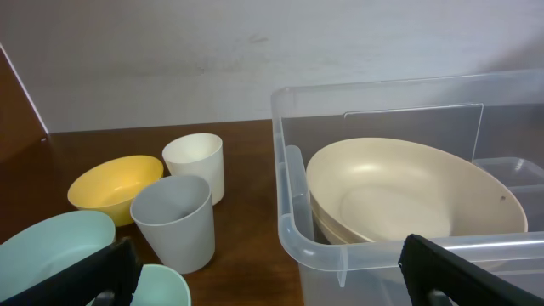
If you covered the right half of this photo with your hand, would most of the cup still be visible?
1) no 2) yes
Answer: 2
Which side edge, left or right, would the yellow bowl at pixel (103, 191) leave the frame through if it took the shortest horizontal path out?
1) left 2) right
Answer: 1
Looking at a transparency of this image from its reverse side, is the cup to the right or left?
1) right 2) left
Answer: 1
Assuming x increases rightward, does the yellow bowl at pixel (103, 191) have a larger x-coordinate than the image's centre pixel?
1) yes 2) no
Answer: 2
